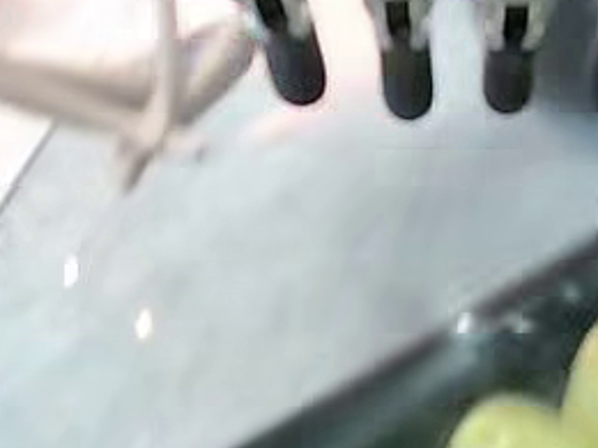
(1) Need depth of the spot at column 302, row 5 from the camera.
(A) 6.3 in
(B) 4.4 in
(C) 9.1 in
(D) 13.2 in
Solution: (A) 6.3 in
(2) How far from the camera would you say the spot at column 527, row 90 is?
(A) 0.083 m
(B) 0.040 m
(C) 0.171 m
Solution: (C) 0.171 m
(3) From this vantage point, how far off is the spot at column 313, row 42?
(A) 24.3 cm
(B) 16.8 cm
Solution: (B) 16.8 cm
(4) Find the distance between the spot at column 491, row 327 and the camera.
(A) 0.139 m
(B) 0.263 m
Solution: (B) 0.263 m
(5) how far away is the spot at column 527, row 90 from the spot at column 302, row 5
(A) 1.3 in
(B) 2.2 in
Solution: (B) 2.2 in
